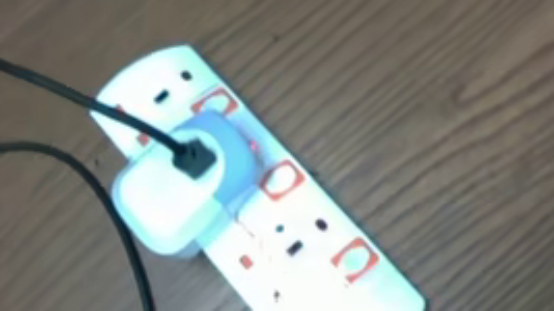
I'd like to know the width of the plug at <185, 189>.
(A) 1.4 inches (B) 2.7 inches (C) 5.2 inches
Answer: (B) 2.7 inches
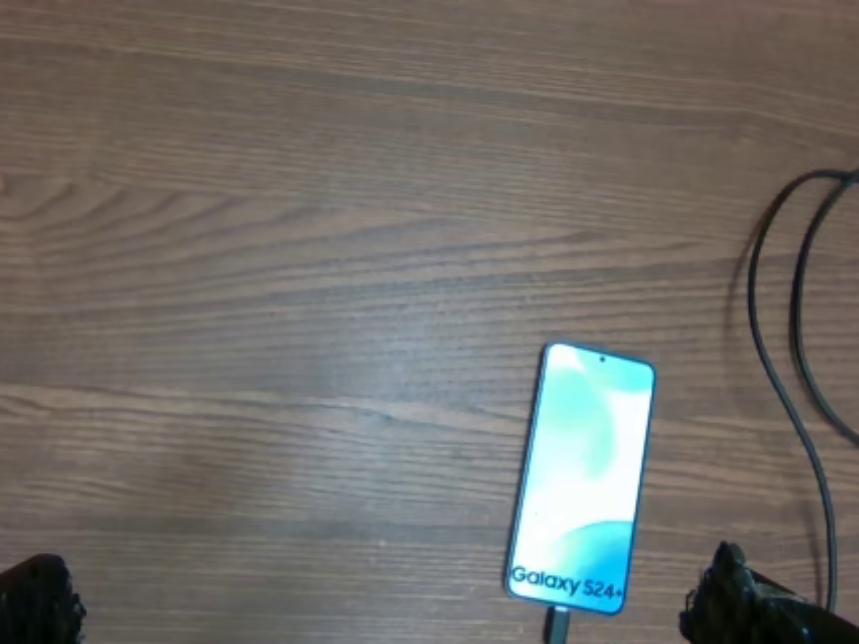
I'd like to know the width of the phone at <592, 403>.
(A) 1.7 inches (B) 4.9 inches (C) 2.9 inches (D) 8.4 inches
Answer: (C) 2.9 inches
